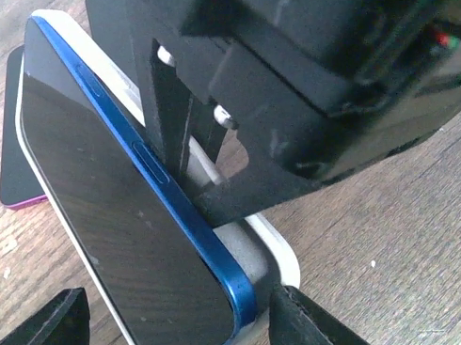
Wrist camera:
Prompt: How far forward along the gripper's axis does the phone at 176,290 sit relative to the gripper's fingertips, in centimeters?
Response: Roughly 1.3 cm ahead of the tips.

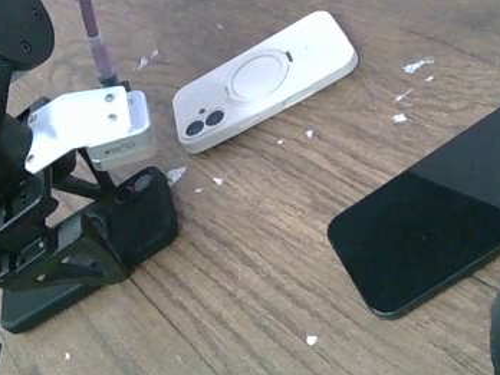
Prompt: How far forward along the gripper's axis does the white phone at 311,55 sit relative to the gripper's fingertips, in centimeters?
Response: Roughly 33.9 cm ahead of the tips.

